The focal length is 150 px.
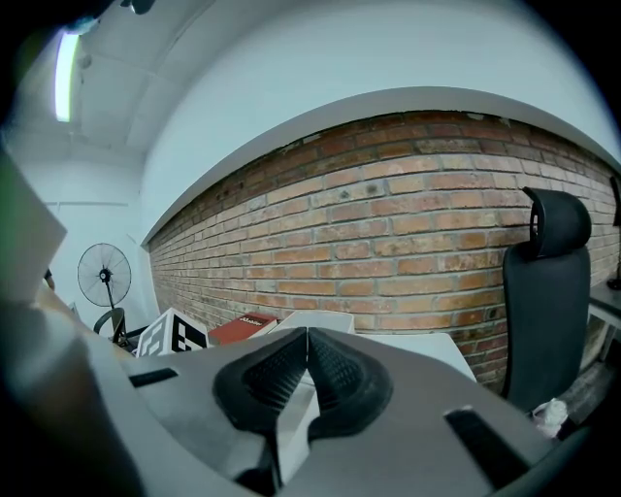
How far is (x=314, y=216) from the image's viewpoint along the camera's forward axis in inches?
18.34

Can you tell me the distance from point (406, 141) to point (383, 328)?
572mm

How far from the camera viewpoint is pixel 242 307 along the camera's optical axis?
642 millimetres

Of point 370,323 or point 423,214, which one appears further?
point 370,323

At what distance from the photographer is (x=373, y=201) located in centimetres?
39.0

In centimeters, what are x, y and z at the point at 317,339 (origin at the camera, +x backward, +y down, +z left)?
(-9.0, 6.0, -0.4)

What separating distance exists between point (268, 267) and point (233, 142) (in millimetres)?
481

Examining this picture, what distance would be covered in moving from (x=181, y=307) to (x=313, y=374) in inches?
61.55

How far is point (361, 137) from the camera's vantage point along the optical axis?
14.94 inches

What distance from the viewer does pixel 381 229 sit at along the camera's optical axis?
38.7 centimetres

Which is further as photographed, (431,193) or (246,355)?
(431,193)

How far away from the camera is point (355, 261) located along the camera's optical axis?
16.65 inches

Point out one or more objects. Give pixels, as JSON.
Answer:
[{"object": "fan", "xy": [103, 276]}]

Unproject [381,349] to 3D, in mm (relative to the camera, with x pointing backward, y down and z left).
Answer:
(-69, 56, -40)

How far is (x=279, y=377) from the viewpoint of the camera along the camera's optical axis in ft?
0.23

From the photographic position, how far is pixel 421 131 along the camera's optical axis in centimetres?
30.3

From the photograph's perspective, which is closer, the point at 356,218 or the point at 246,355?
the point at 246,355

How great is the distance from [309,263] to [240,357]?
16.82 inches
